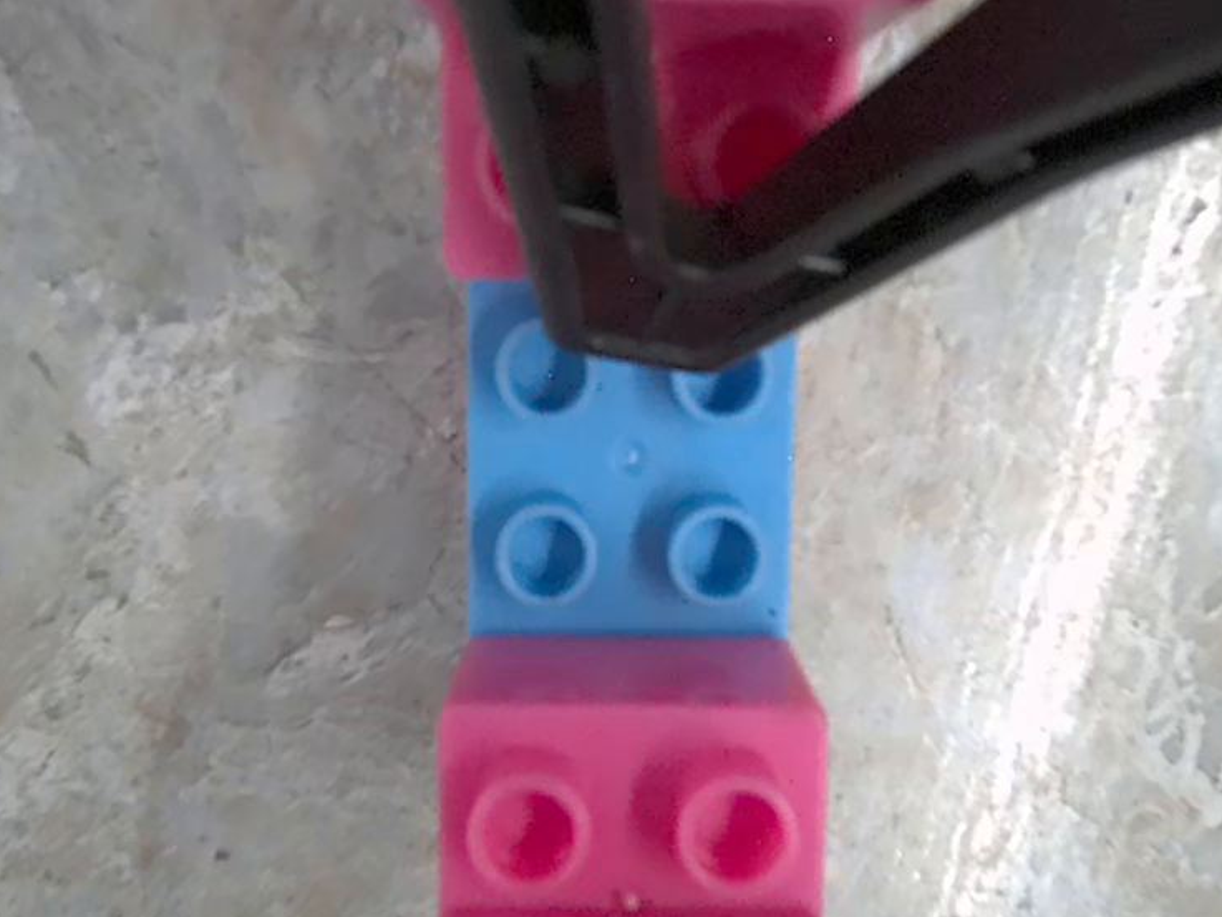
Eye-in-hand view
**Question:** When handing tools across in bottom-to-top image order, which of the blue brick located at 627,466 or the pink square brick located at 639,770 passes over first?
**Answer:** the pink square brick

**Question:** Rejecting the object shown lower in the frame, which of the blue brick located at 627,466 or the pink square brick located at 639,770 would be chosen?
**Answer:** the blue brick

